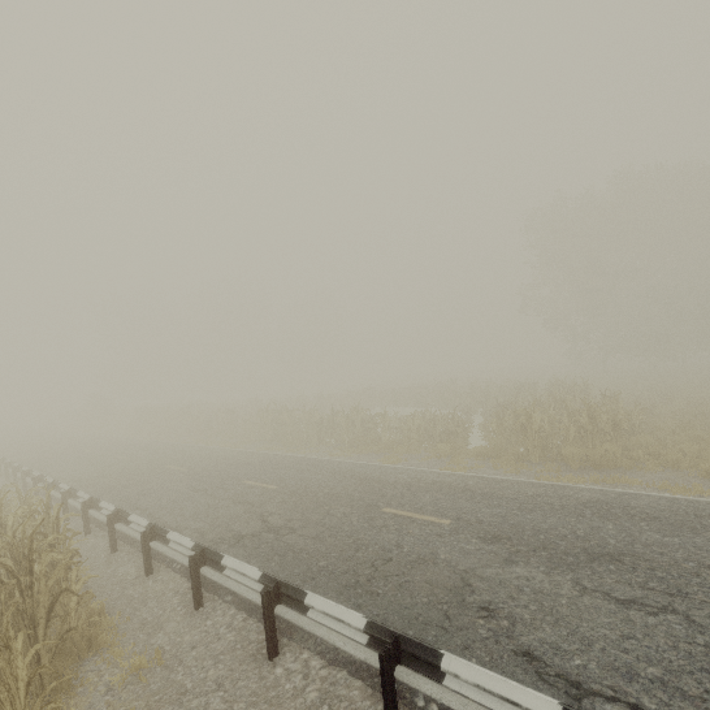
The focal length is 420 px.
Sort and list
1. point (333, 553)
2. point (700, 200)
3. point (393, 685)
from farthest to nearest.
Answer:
point (700, 200) > point (333, 553) > point (393, 685)

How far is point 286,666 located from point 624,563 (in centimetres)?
499

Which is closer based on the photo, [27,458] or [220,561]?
[220,561]

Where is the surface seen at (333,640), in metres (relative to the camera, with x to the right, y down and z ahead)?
(-0.27, 3.68, 5.17)

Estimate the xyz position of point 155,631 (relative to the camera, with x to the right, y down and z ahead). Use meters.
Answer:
(-2.97, 4.15, 6.12)

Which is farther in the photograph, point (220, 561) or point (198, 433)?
point (198, 433)

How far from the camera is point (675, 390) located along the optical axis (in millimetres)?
23301

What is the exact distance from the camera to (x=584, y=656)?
168 inches

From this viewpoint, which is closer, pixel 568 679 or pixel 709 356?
pixel 568 679

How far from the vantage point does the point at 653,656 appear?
4126 millimetres

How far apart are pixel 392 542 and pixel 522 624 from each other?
300cm

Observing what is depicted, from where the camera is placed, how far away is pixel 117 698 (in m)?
4.83

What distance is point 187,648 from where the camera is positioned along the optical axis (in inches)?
221

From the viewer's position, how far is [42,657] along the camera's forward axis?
5074 mm

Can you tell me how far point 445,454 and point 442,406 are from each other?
1517 centimetres

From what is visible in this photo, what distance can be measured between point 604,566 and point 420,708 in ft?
11.7

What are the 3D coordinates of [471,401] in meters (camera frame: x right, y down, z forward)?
(7.40, 3.01, 25.92)

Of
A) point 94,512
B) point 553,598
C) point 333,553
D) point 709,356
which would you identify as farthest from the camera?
point 709,356

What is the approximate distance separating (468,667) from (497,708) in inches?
13.5

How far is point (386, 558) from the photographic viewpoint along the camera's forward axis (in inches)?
276

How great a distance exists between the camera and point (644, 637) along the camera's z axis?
14.4 ft

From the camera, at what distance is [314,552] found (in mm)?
7643

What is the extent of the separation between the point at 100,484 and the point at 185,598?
10.8m
